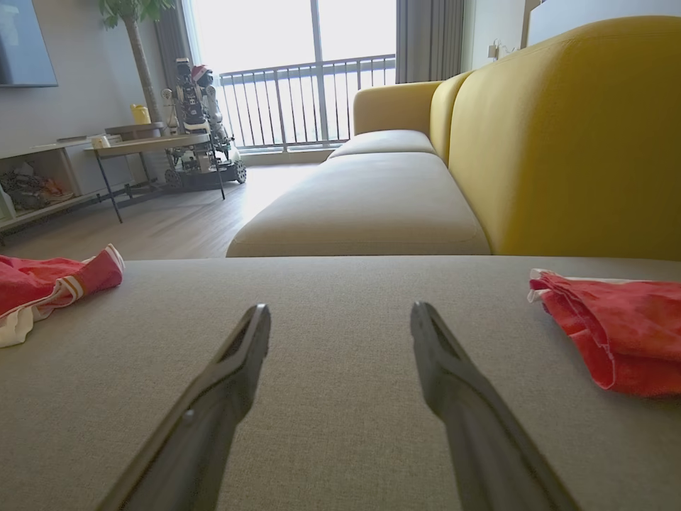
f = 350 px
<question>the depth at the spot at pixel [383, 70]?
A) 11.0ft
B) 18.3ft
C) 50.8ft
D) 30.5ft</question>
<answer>A) 11.0ft</answer>
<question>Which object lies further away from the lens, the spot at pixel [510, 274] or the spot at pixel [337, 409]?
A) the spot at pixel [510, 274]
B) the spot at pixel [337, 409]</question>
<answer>A) the spot at pixel [510, 274]</answer>
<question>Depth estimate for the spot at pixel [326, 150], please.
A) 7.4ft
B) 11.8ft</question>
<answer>B) 11.8ft</answer>
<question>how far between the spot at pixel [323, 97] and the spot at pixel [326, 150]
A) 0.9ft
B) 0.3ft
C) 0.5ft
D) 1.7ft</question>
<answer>D) 1.7ft</answer>
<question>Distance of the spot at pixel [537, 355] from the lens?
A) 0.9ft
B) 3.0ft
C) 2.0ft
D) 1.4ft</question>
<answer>A) 0.9ft</answer>
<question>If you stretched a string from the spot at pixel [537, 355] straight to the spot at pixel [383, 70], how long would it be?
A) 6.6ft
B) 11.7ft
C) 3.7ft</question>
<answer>B) 11.7ft</answer>
